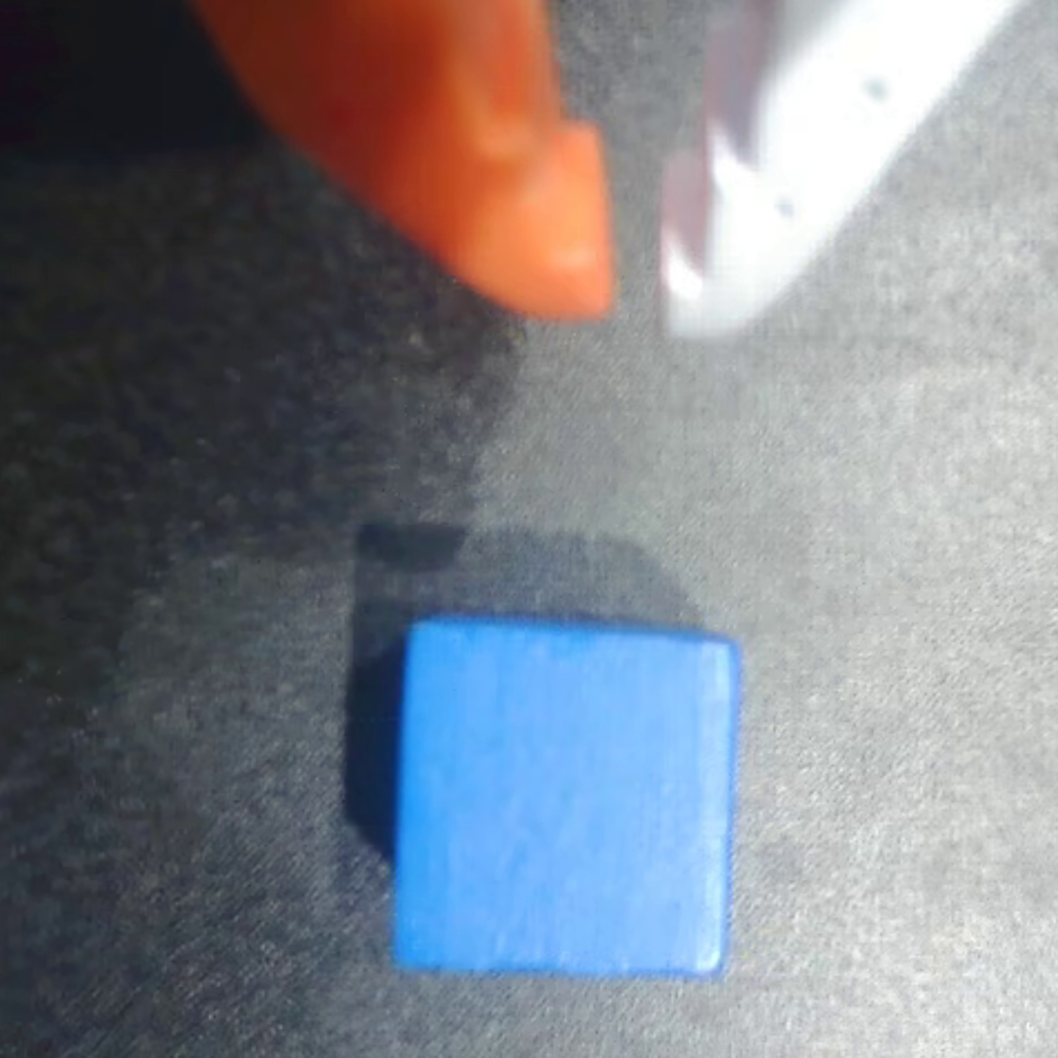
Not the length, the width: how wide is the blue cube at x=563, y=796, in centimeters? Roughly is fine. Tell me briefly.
The span of the blue cube at x=563, y=796 from edge to edge is 3 centimeters.
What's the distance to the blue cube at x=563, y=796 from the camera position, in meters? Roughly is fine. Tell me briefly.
Relative to the camera, the blue cube at x=563, y=796 sits at a depth of 0.13 meters.
